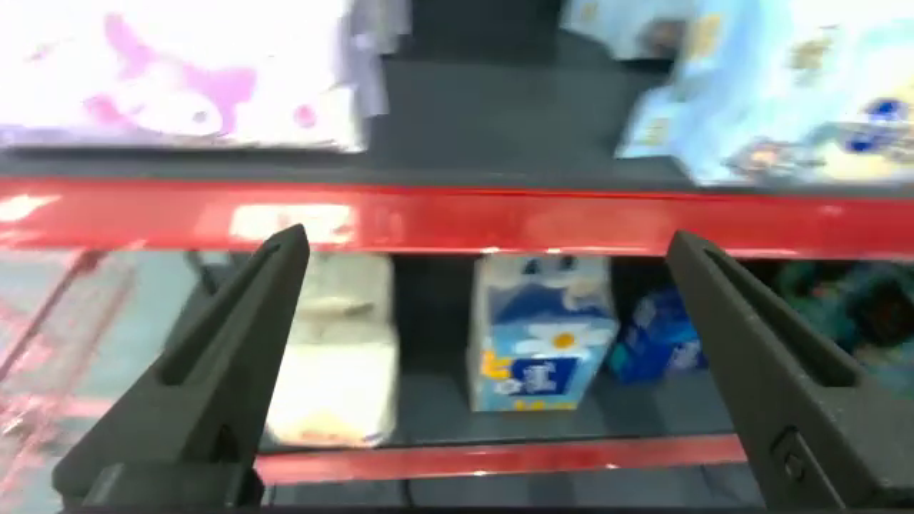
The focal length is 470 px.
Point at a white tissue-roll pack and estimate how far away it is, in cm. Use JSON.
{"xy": [204, 73], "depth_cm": 23.2}
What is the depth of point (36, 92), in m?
0.232
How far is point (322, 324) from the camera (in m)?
0.528
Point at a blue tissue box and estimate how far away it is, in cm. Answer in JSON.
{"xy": [659, 347], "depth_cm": 60.1}
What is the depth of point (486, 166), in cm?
29.2
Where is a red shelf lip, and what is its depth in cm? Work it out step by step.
Location: (112, 213)
Edge pixels: (456, 252), (457, 189)
Span in pixels = sqrt((457 - 456)^2 + (252 - 189)^2) = 63 px
Physical span: about 3.8 cm
Depth = focal length * physical span / span in pixels = 470 * 3.8 / 63 = 28.3 cm
